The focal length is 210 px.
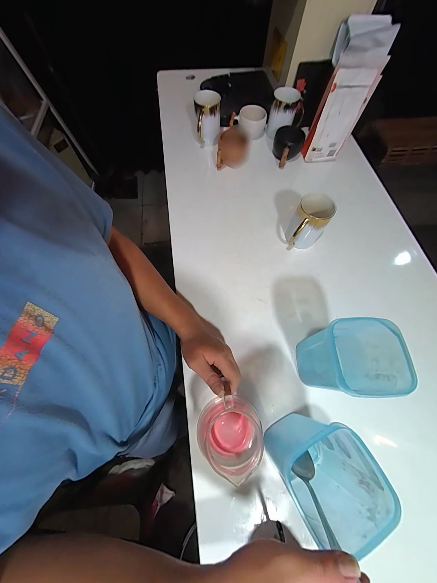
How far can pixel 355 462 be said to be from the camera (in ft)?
0.881

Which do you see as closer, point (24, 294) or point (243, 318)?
point (24, 294)

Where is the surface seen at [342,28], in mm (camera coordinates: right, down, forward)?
(295, -625, 506)

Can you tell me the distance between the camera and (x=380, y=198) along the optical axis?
62.0 centimetres

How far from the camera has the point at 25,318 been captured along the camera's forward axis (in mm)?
149

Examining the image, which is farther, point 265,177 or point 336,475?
point 265,177

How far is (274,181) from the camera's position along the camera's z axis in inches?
24.94

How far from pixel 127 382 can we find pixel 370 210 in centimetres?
76.3

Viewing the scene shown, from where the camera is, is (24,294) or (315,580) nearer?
(24,294)

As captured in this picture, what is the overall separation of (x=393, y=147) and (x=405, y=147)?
0.069 m

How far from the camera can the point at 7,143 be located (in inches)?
6.62

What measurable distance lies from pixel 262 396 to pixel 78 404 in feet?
0.963

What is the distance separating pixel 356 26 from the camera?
0.480 metres

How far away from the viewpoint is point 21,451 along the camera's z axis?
0.153 meters

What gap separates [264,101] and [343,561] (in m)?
0.887

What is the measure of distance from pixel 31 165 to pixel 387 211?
785 millimetres

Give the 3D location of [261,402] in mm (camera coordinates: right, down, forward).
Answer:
(77, 200, 382)

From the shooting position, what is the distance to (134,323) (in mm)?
273

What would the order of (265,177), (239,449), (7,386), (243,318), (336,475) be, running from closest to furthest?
(7,386), (336,475), (239,449), (243,318), (265,177)

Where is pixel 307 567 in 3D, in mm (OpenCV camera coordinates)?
(76, 236, 182)

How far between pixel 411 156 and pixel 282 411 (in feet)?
6.841

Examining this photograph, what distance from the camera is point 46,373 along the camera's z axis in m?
0.167

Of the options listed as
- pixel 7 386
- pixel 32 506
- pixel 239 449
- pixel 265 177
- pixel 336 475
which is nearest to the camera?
pixel 7 386
